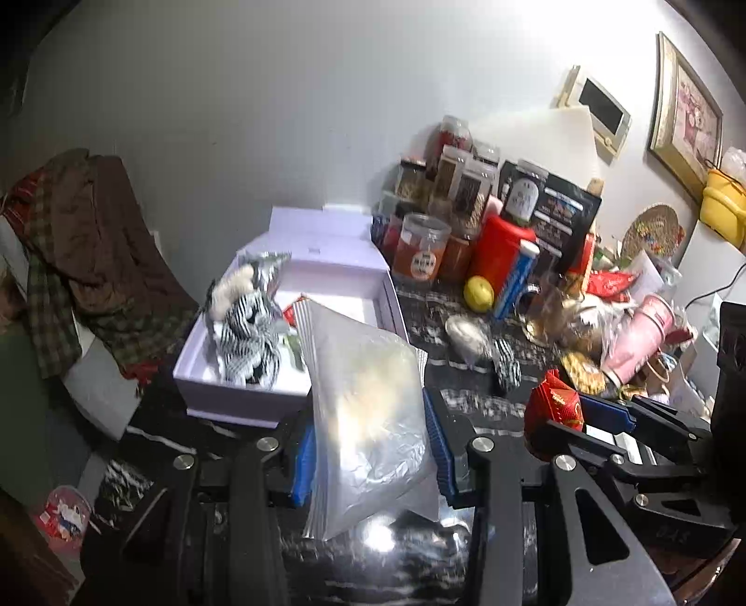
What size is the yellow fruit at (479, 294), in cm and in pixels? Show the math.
Physical size ≈ 6.4 cm
Opposite edges: (479, 275), (479, 313)
Size in pixels = 313 - 275 = 38 px
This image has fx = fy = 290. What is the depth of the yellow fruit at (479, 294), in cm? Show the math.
Depth = focal length * physical size / size in pixels = 290 * 6.4 / 38 = 48.8 cm
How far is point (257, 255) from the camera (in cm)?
36.8
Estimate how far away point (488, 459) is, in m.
0.07
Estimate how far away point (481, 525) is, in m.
0.05
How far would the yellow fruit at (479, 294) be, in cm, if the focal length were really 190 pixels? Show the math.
Depth = focal length * physical size / size in pixels = 190 * 6.4 / 38 = 32.0 cm
